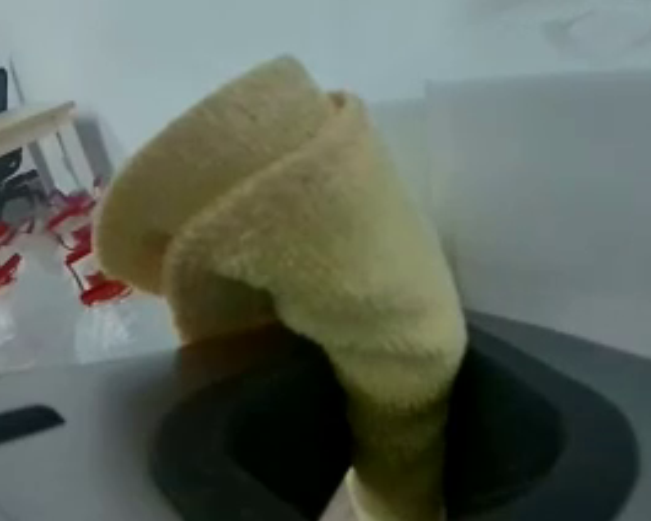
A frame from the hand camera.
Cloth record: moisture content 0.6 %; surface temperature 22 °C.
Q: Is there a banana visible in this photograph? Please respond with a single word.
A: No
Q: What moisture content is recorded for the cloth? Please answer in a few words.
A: 0.6 %
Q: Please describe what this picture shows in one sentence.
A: A folded yellow cloth stands upright in front of a dark opening in a grey surface, with pale walls and some red items in the background.
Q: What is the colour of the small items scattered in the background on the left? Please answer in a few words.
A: Mostly red
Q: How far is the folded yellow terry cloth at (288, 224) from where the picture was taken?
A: 0.08 metres
